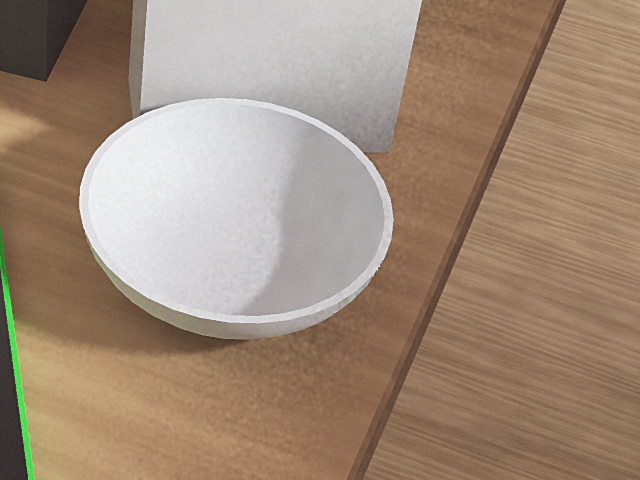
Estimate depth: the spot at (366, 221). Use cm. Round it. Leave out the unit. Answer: 61
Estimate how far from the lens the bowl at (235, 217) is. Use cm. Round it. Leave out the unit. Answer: 62
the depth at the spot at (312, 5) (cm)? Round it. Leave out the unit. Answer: 60
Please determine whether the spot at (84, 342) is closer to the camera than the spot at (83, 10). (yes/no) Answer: Yes.
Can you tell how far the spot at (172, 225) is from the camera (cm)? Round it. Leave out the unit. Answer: 62
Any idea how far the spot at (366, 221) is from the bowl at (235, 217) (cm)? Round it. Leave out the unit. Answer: 5
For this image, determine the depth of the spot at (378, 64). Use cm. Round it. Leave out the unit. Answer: 63
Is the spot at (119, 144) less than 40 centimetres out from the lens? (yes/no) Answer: No.
